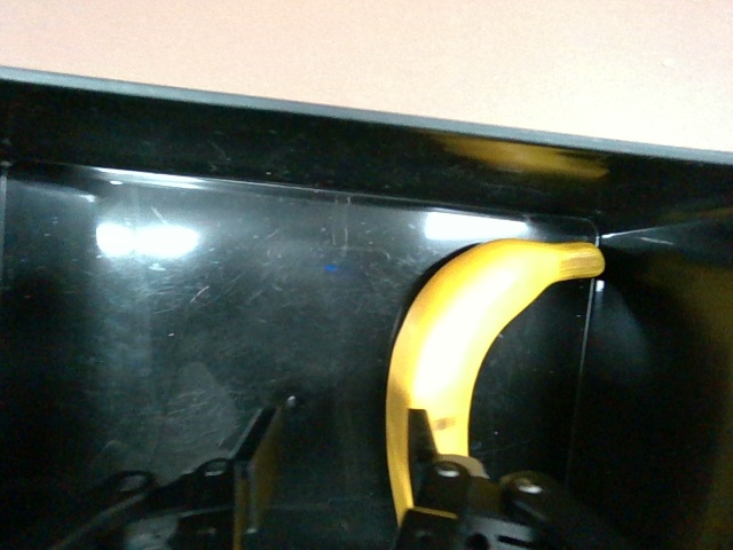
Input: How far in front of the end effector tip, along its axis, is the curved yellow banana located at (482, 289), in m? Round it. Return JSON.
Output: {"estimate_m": 0.04}
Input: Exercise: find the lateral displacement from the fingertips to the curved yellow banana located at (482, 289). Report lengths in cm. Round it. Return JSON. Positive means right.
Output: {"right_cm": 6}
